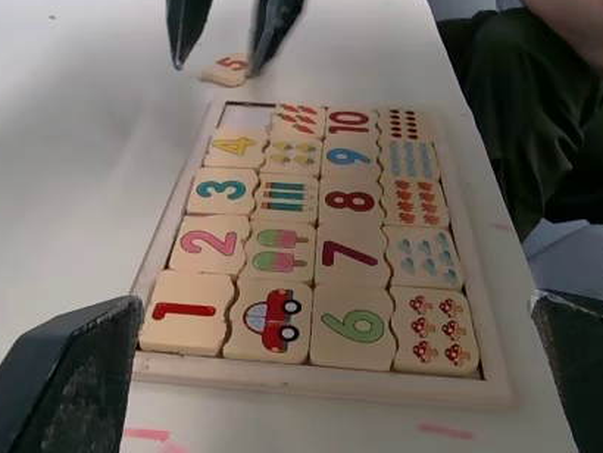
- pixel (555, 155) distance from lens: 33 in
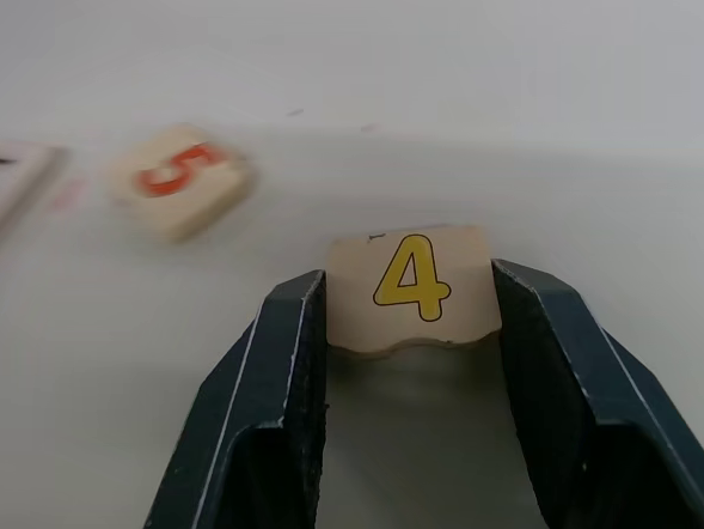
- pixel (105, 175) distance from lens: 5 in
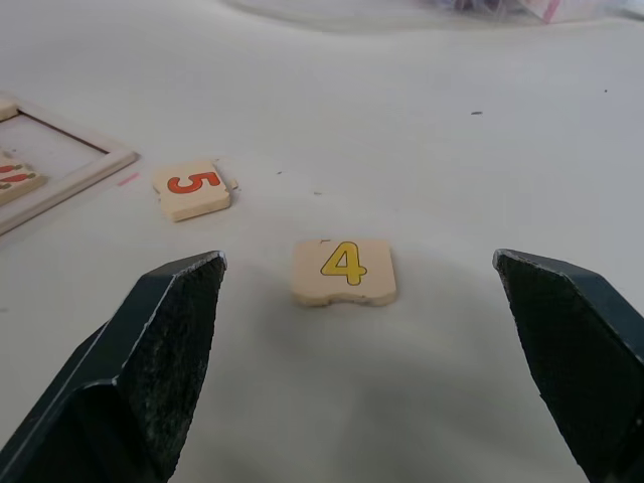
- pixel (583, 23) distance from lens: 15 in
